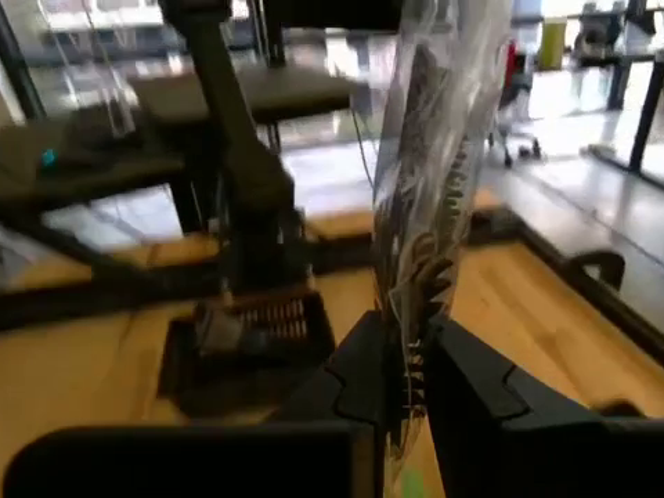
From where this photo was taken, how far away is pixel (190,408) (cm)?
39.3cm
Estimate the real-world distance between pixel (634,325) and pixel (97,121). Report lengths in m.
1.101m
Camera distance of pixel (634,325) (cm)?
44.6cm
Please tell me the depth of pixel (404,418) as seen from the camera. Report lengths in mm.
93mm
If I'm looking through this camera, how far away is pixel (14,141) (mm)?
1040mm
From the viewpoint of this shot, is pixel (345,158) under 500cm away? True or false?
true
